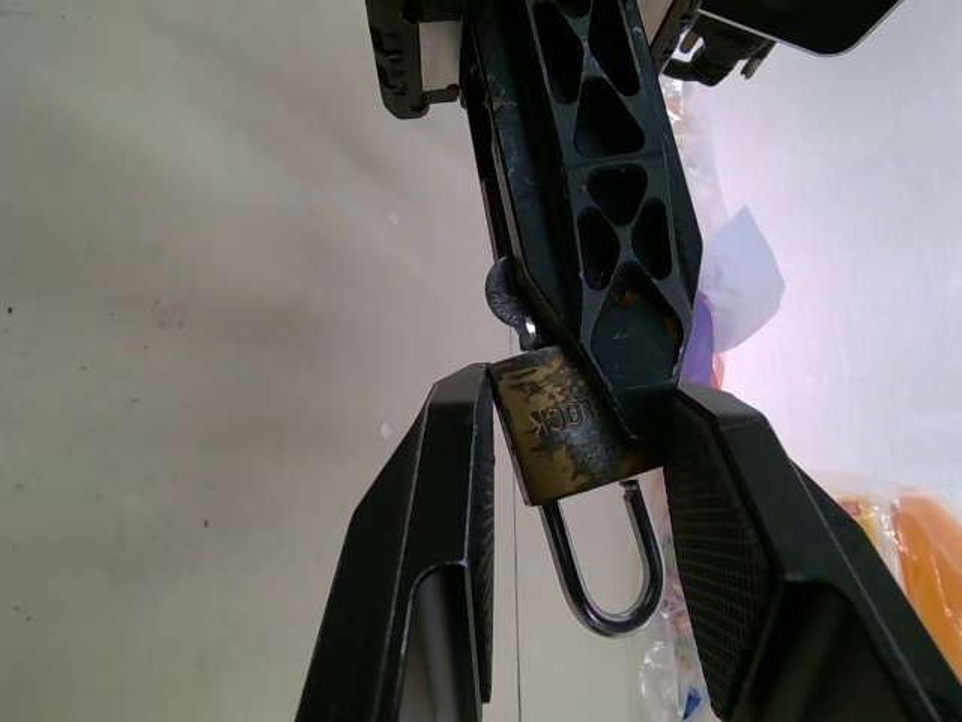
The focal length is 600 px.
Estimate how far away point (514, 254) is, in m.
0.099
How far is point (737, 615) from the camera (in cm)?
6.5
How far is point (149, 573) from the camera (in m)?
0.151
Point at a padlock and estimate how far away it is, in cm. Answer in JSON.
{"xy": [568, 447], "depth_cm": 9.1}
